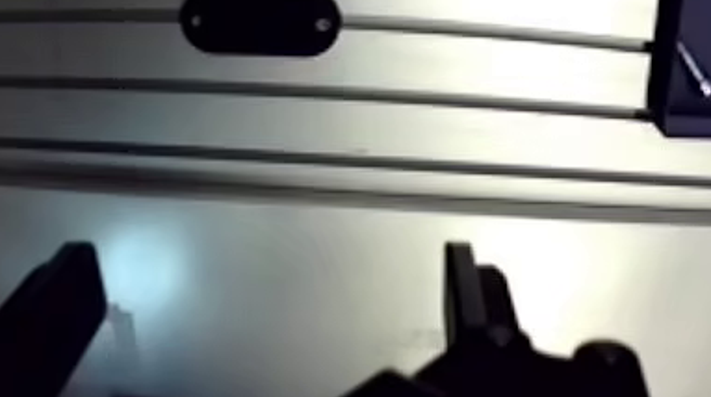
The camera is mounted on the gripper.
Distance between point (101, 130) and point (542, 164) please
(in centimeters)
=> 31.9
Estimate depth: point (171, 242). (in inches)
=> 20.6
